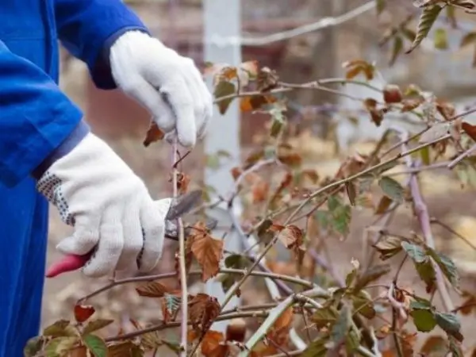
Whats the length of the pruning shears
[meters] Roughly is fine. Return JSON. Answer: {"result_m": 0.2}
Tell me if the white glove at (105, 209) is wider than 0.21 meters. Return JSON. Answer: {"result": false}
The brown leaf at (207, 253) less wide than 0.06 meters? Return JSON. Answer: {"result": true}
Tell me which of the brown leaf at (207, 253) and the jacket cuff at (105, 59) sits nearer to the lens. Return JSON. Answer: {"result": "brown leaf"}
